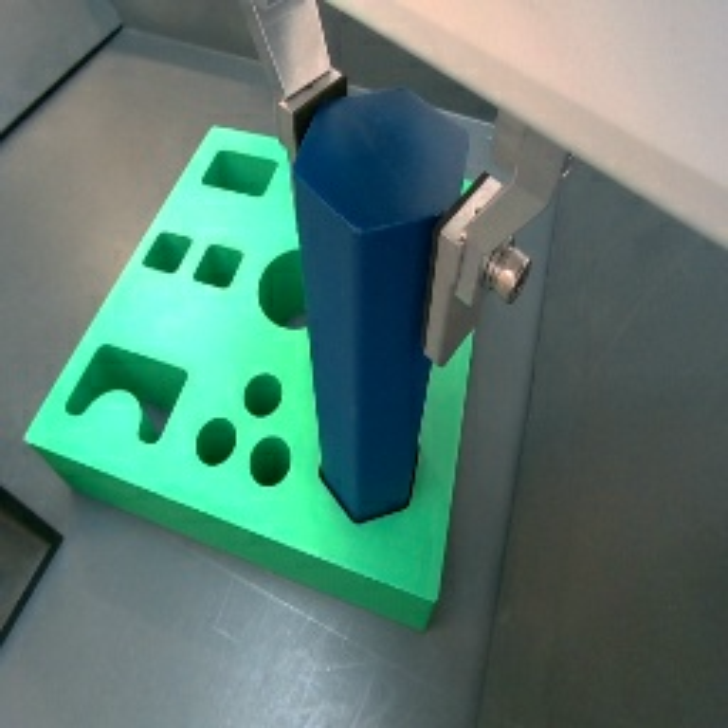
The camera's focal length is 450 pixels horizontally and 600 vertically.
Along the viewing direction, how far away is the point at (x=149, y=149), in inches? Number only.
17.3
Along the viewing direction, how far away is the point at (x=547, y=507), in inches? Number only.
9.6
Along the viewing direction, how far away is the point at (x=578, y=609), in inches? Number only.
8.0
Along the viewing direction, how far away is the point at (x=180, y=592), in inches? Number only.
10.0
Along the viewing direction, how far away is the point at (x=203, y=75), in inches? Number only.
19.7
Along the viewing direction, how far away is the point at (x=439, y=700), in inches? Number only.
9.0
